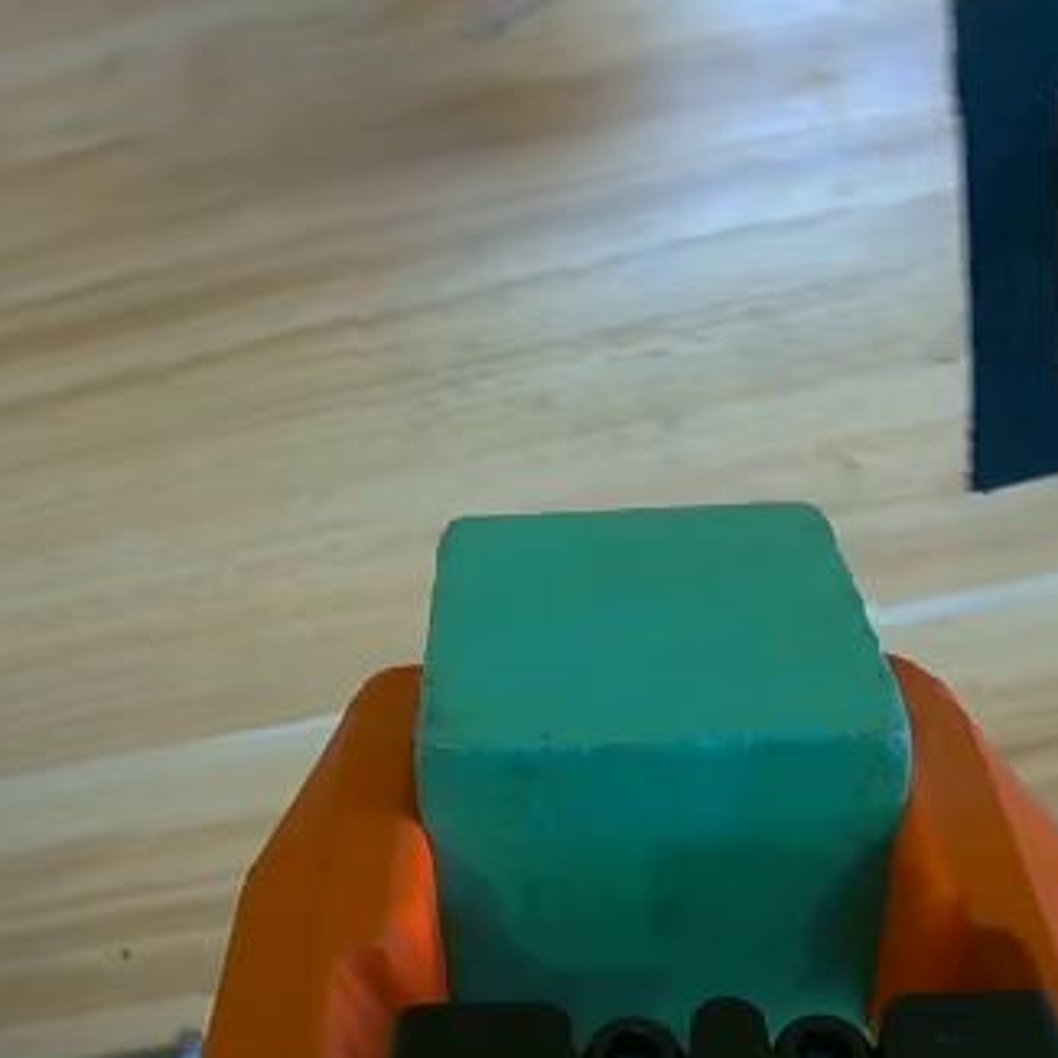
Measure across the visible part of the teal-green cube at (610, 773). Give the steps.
Real size ~ 4.1 cm
Edge pixels: (421, 783), (909, 758)
Apparent size = sqrt((909 - 421)**2 + (783 - 758)**2) = 489 px
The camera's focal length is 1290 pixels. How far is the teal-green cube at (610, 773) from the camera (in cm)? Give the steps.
Distance = focal length * real size / apparent size = 1290 * 4.1 / 489 = 10.8 cm
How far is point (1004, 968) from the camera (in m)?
0.095
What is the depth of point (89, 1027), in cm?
38.1
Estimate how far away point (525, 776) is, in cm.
10.7
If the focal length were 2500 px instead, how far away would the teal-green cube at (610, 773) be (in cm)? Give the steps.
Distance = focal length * real size / apparent size = 2500 * 4.1 / 489 = 21.0 cm
